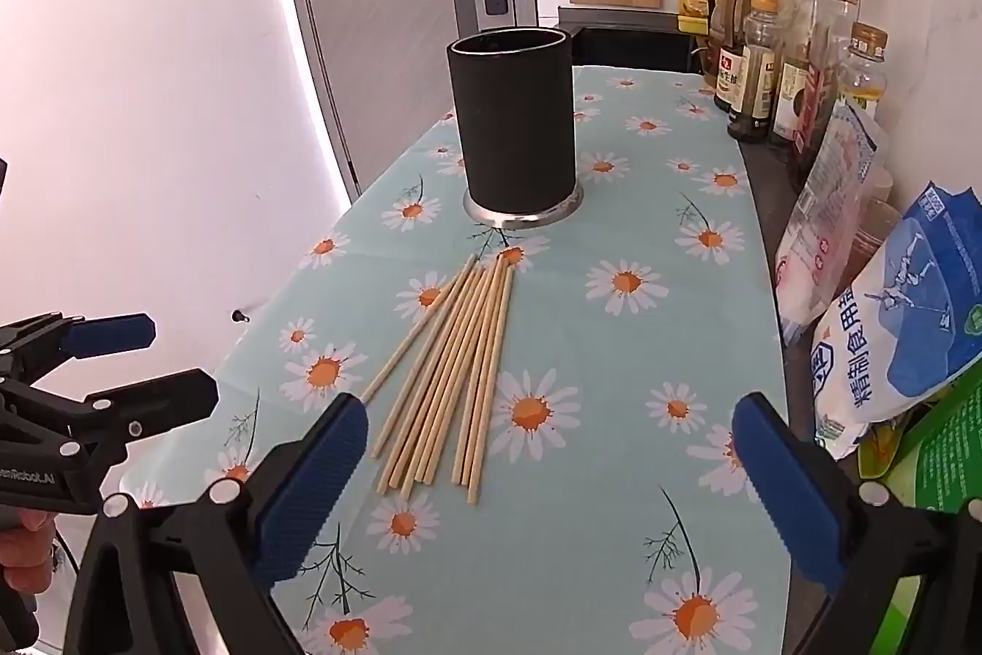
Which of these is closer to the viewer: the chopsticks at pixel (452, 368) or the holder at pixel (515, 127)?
The chopsticks.
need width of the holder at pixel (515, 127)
102 millimetres.
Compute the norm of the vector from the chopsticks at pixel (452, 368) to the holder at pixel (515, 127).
196 millimetres.
